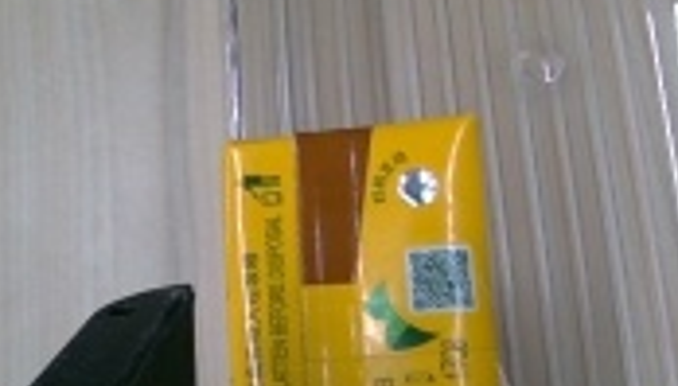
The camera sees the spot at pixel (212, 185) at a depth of 25cm.
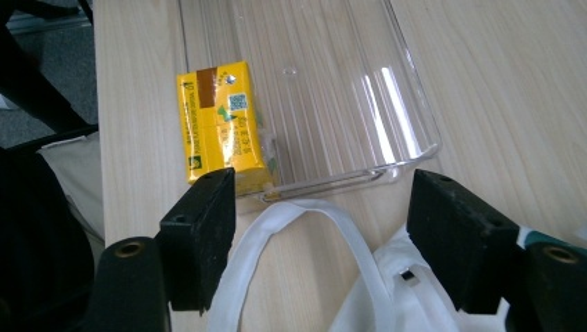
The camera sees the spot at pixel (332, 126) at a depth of 28cm.
